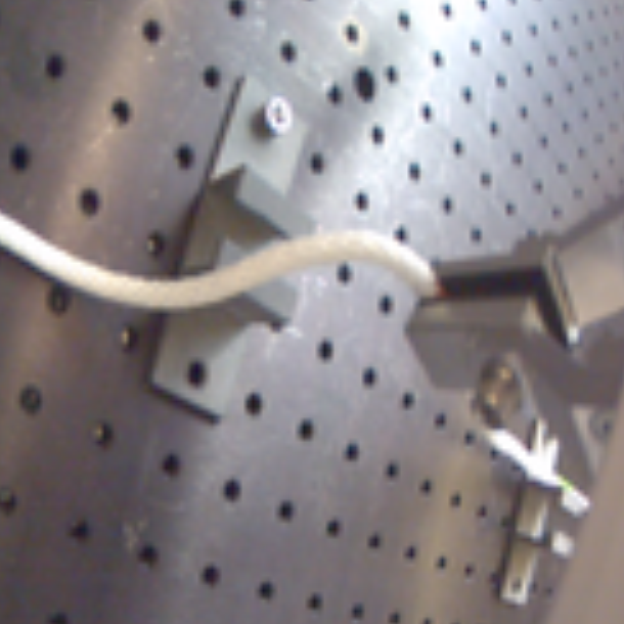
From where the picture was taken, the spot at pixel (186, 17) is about 0.178 metres away.
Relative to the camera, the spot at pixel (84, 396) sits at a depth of 0.159 metres.
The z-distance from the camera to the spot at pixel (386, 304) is 0.240 metres.
